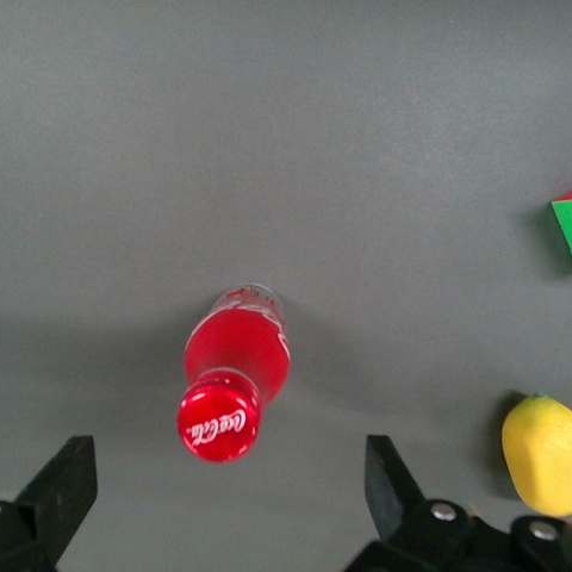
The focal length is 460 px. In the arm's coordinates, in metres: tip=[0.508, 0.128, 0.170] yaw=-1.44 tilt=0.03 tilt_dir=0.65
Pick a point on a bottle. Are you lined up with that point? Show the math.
Bottle: at (237, 348)
Where the gripper would land: (225, 444)
Gap right in the image ≈ 0.002 m
Gap up in the image ≈ 0.021 m
Image right, in the arm's axes = (cos(yaw), sin(yaw)) = (cos(-1.44), sin(-1.44)) = (0.130, -0.991)
Image up, in the arm's axes = (-sin(yaw), cos(yaw)) = (0.991, 0.130)
Move = gap right × image right + gap up × image up = 0.002 × (0.130, -0.991) + 0.021 × (0.991, 0.130) = (0.021, 0.001) m
Goal = tip + move = (0.508, 0.128) + (0.021, 0.001) = (0.529, 0.129) m
Distance to move = √(0.021² + 0.001²) = 0.021 m
Lined up (within 0.02 m)? 0.021 ≥ 0.02, so no
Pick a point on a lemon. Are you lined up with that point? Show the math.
Lemon: at (549, 447)
Where the gripper would land: (225, 444)
Gap right in the image ≈ 0.199 m
Gap up in the image ≈ -0.070 m
Image right, in the arm's axes = (cos(yaw), sin(yaw)) = (cos(-1.44), sin(-1.44)) = (0.130, -0.991)
Image up, in the arm's axes = (-sin(yaw), cos(yaw)) = (0.991, 0.130)
Move = gap right × image right + gap up × image up = 0.199 × (0.130, -0.991) + (-0.070) × (0.991, 0.130) = (-0.043, -0.206) m
Goal = tip + move = (0.508, 0.128) + (-0.043, -0.206) = (0.465, -0.078) m
Distance to move = √((-0.043)² + (-0.206)²) = 0.210 m
Lined up (within 0.02 m)? 0.210 ≥ 0.02, so no
